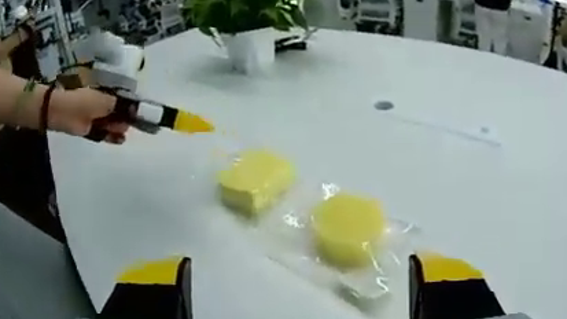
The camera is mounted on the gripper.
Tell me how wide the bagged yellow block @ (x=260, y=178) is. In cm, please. 10.2
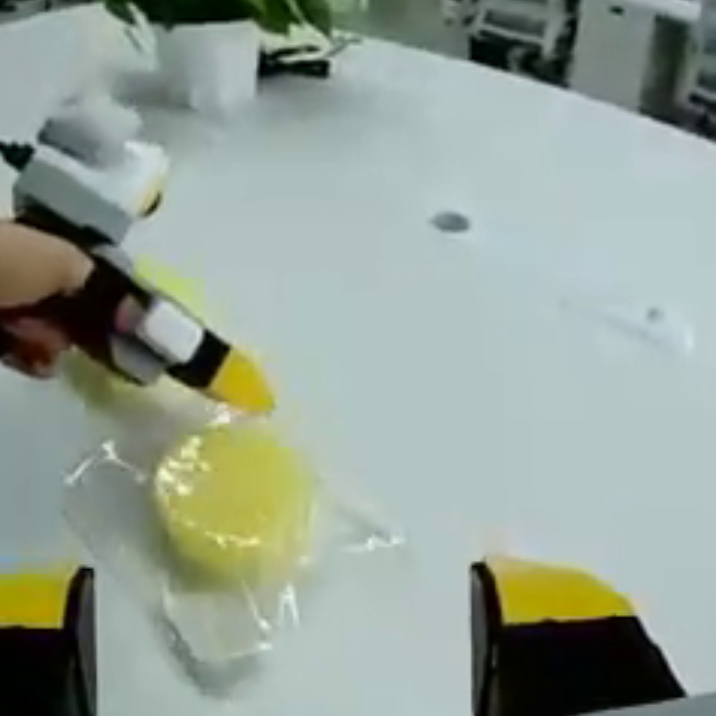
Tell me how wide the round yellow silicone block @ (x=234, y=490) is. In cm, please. 7.6
